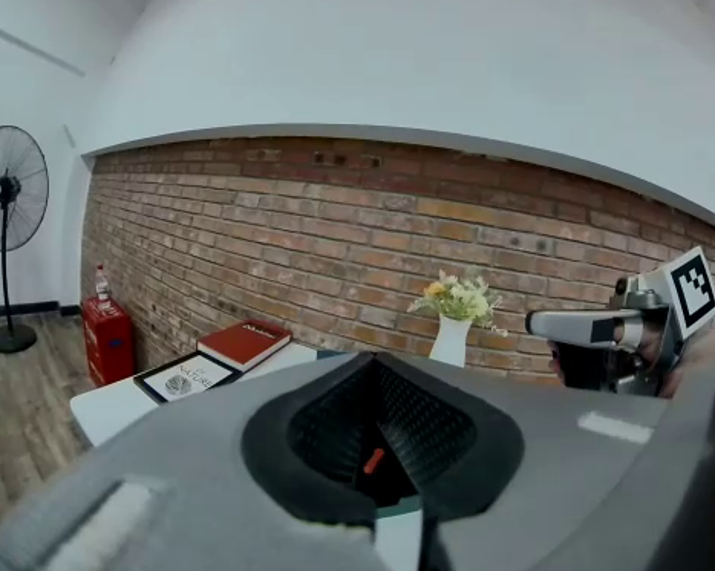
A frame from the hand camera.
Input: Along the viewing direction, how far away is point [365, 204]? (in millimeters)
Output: Roughly 673 millimeters.
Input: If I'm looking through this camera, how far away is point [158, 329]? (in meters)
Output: Roughly 1.020 meters.
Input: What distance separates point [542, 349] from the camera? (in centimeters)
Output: Roughly 59.8 centimeters.
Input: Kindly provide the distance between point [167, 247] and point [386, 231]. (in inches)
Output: Roughly 40.7 inches.
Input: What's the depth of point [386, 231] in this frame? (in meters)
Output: Roughly 0.668 meters.
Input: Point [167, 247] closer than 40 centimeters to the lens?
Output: No.
